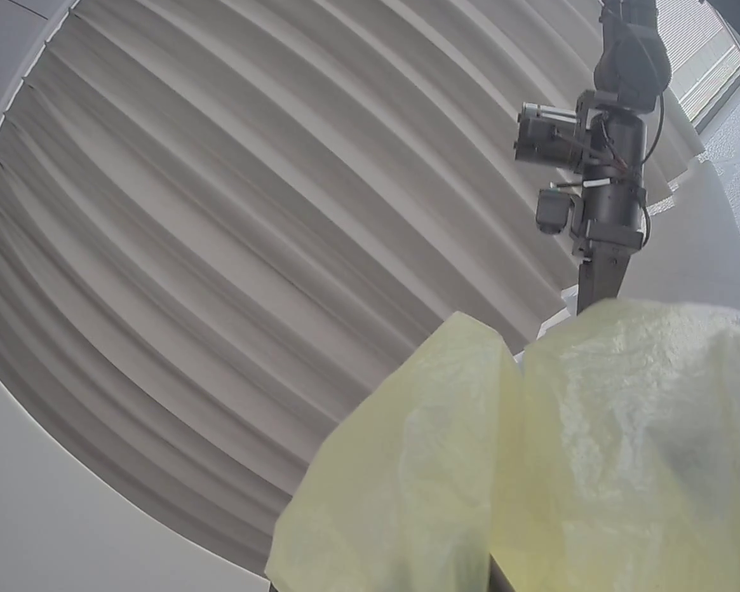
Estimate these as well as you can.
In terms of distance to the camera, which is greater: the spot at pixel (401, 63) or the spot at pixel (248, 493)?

the spot at pixel (248, 493)

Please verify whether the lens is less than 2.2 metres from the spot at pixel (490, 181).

yes

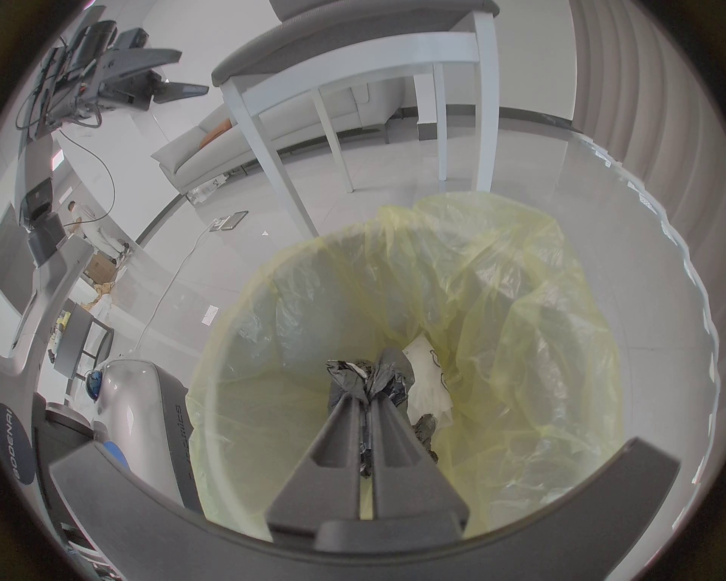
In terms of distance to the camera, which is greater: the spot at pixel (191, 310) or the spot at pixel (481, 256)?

the spot at pixel (191, 310)

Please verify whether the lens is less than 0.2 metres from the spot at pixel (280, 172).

no

